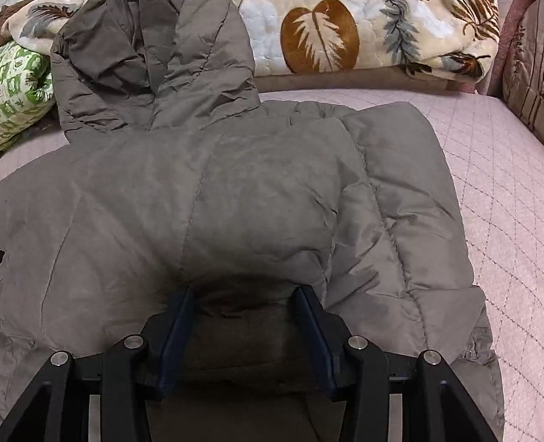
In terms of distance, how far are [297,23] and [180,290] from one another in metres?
0.36

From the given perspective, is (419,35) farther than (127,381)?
Yes

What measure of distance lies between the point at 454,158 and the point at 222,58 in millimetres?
267

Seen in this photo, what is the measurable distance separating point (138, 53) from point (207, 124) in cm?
17.3

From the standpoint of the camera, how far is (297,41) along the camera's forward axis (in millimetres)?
295

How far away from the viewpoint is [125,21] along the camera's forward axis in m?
0.23

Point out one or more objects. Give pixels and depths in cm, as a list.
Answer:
- coat [248,186]: 12.4 cm
- leaf-print blanket [354,16]: 25.9 cm

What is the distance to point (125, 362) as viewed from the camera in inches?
2.34

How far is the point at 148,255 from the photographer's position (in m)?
0.11

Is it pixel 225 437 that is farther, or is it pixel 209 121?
pixel 209 121

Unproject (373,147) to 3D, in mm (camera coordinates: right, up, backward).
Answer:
(65, 46, -154)

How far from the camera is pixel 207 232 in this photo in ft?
0.37

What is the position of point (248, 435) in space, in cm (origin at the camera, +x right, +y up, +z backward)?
(-0.7, -9.6, -8.8)

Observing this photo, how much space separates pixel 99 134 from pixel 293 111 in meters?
0.22

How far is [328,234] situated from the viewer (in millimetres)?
116

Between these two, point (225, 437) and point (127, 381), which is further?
point (225, 437)

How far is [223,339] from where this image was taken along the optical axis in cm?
10.3

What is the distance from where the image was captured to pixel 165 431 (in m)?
0.09
